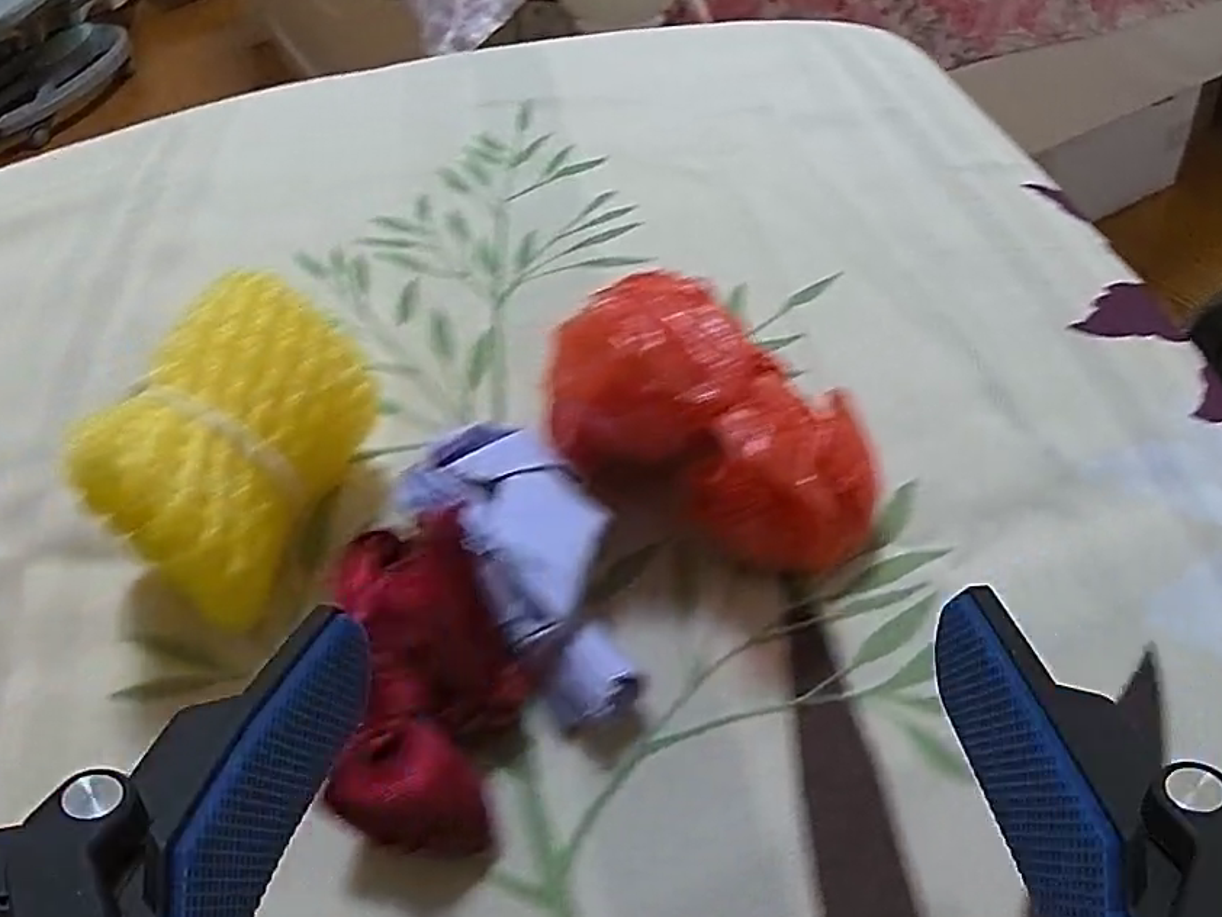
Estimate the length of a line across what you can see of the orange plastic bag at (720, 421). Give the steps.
True size ≈ 7.3 cm
Endpoints: (558, 332), (875, 507)
Size in pixels = √((875 - 558)² + (507 - 332)²) = 362 px
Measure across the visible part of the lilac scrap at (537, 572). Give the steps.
True size ≈ 2.8 cm
Endpoints: (490, 608), (608, 521)
Size in pixels = √((608 - 490)² + (608 - 521)²) = 147 px
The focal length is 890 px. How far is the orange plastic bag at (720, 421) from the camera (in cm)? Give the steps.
Depth = focal length · true size / size in pixels = 890 · 7.3 / 362 = 17.9 cm
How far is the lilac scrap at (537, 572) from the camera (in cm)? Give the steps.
Depth = focal length · true size / size in pixels = 890 · 2.8 / 147 = 17.0 cm
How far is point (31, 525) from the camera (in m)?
0.19
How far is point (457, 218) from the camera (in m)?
0.28
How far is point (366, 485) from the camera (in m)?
0.20
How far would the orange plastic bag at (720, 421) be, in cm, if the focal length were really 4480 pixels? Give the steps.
Depth = focal length · true size / size in pixels = 4480 · 7.3 / 362 = 90.3 cm
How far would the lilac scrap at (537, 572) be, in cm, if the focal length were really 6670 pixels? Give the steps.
Depth = focal length · true size / size in pixels = 6670 · 2.8 / 147 = 127.0 cm
